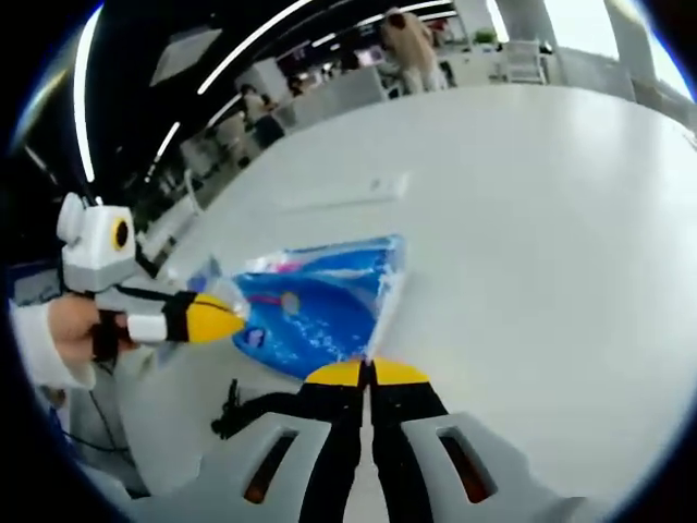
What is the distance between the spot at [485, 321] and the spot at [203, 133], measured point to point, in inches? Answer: 196
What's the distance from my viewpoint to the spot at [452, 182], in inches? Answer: 9
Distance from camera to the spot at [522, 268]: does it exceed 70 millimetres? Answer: yes
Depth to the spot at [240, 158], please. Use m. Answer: 3.76
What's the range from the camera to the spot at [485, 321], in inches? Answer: 5
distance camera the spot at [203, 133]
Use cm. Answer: 321
